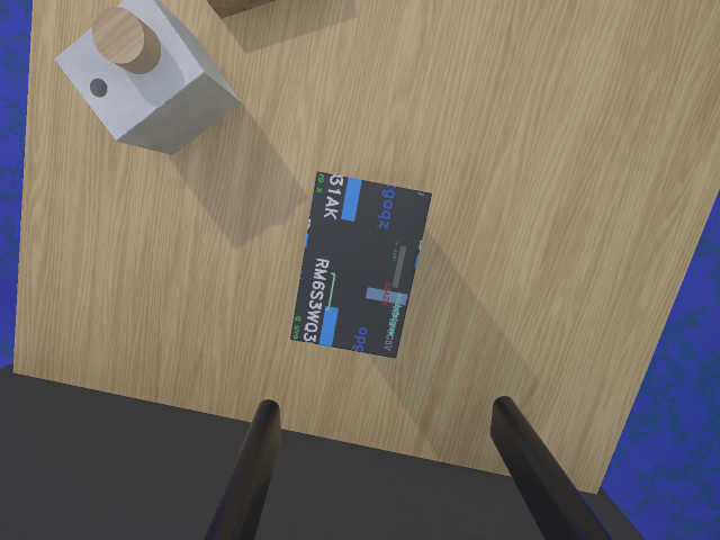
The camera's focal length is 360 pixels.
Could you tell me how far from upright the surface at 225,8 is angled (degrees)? About 0 degrees.
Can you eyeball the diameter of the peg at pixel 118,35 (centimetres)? About 2.6 cm.
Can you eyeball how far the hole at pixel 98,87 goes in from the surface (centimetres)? About 1.2 cm.
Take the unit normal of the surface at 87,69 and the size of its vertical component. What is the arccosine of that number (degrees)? About 0 degrees.
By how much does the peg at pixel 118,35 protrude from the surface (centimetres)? About 1.6 cm.
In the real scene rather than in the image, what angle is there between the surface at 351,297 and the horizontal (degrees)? About 0 degrees.
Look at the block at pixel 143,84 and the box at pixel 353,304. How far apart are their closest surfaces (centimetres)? About 8.8 cm.
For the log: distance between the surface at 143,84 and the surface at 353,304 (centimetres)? About 17.0 cm.
